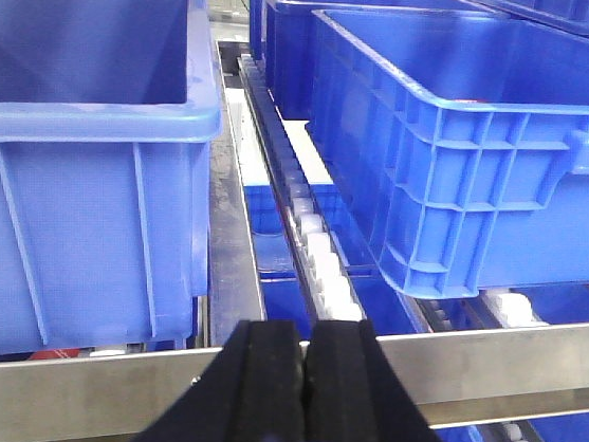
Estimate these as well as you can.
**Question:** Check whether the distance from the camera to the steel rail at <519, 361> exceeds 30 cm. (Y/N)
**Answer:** Y

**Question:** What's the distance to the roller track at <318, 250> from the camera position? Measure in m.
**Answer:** 0.474 m

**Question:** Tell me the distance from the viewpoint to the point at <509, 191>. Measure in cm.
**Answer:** 38.3 cm

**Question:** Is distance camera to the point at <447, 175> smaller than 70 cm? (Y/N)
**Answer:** Y

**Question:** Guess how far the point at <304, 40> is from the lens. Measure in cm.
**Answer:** 70.7 cm

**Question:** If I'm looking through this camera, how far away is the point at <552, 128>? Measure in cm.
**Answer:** 35.7 cm

